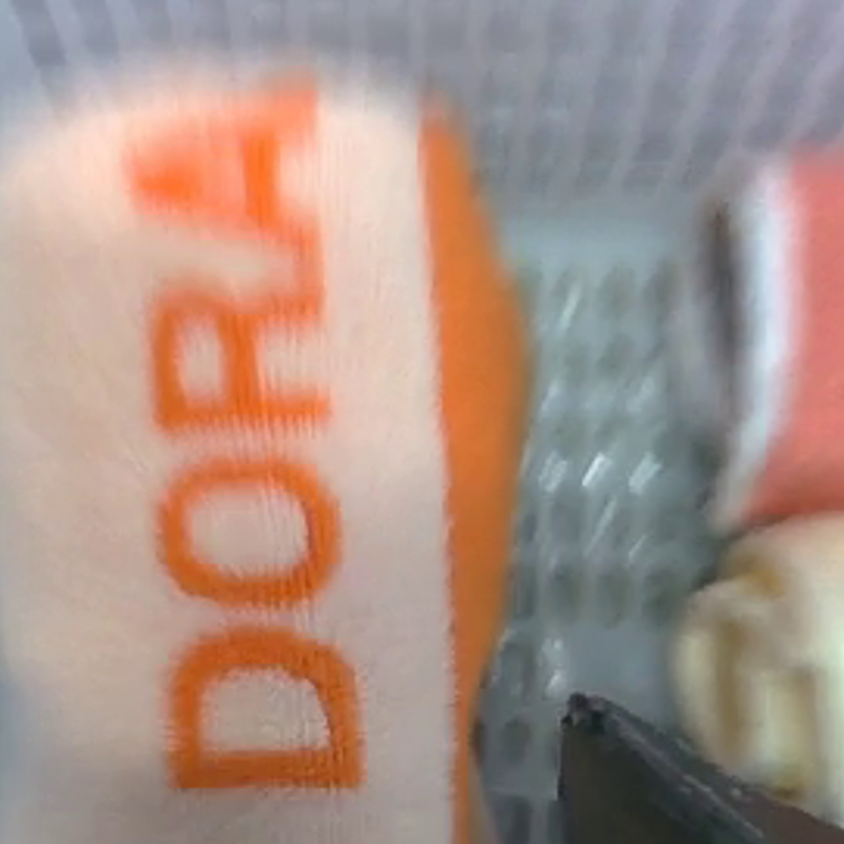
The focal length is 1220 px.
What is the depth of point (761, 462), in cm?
20.4
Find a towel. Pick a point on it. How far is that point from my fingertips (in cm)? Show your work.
Where the fingertips would meet: at (215, 717), depth ≈ 14.9 cm
Towel: at (250, 378), depth ≈ 18.0 cm
Forward = object depth - fingertip depth = 18.0 - 14.9 = 3.1 cm
Right of the fingertips ≈ 0.4 cm
Down from the fingertips ≈ -4.6 cm
Total distance = sqrt(forward^2 + right^2 + down^2) = sqrt(3.1^2 + 0.4^2 + (-4.6)^2) = 5.6 cm
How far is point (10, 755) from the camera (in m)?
0.197
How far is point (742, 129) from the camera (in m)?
0.228
